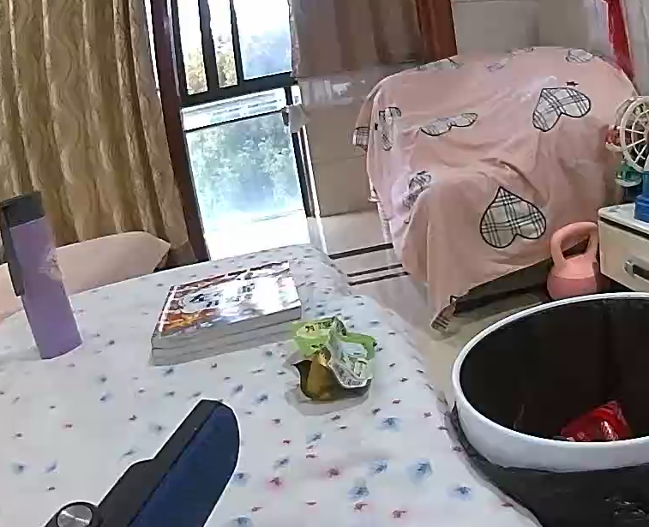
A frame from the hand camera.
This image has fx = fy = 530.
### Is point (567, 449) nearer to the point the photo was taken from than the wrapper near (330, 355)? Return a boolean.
true

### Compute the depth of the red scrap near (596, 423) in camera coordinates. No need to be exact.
36 cm

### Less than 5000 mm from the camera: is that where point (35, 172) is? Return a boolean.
true

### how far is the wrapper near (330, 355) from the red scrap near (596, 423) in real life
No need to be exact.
21 cm

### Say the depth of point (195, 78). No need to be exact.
375 cm

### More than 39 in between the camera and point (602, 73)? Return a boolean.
true

